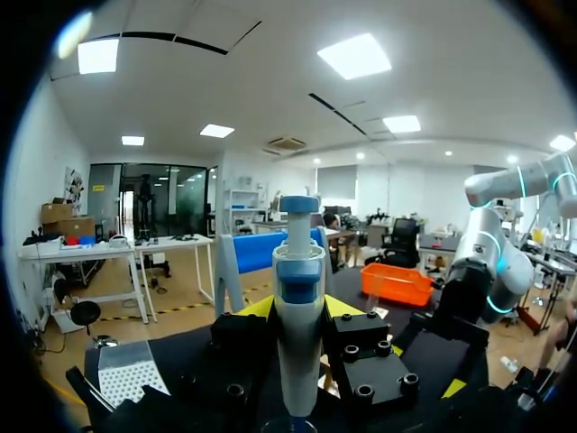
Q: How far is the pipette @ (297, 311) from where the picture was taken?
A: 0.09 m
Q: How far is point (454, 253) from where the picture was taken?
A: 1.37 m
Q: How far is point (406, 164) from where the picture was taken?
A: 4.55 m
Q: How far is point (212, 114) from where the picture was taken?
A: 2.60 m
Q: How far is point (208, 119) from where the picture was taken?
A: 2.77 m
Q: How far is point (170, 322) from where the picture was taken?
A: 1.34 m
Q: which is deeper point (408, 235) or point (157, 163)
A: Point (157, 163)
